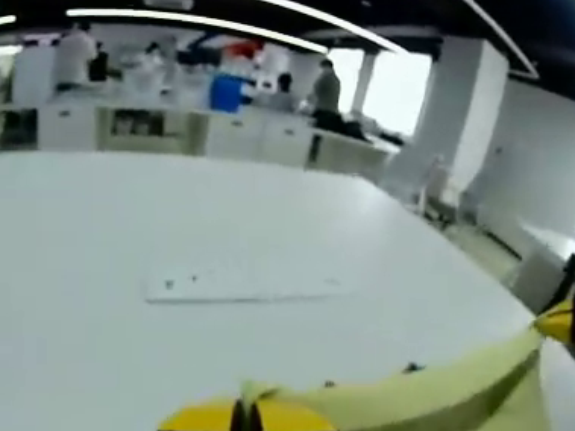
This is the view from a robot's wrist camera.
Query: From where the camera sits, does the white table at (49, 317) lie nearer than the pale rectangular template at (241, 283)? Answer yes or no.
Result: yes
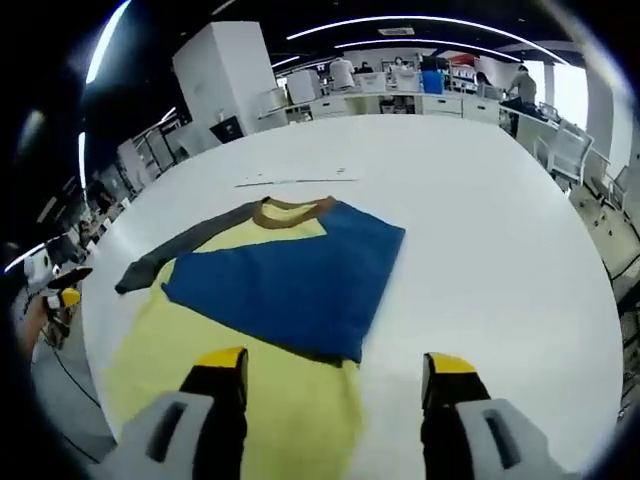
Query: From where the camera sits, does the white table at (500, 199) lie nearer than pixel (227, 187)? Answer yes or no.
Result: yes
